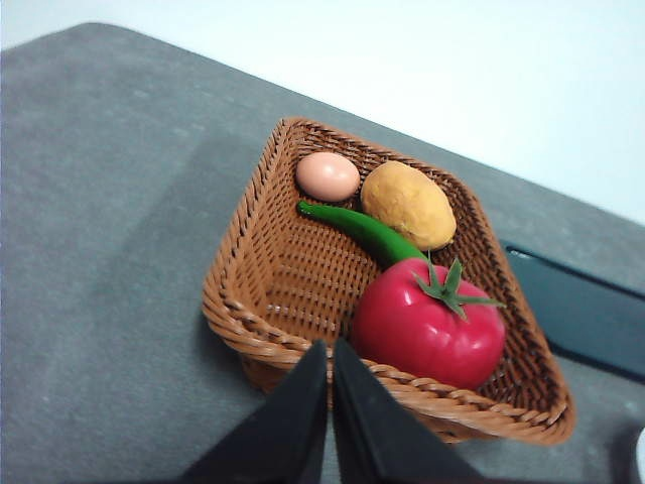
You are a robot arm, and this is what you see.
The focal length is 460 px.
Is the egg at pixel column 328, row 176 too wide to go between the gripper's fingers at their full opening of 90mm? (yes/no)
No.
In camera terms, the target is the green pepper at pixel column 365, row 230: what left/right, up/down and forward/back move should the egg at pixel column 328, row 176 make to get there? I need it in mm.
Right by 30mm, down by 47mm, back by 30mm.
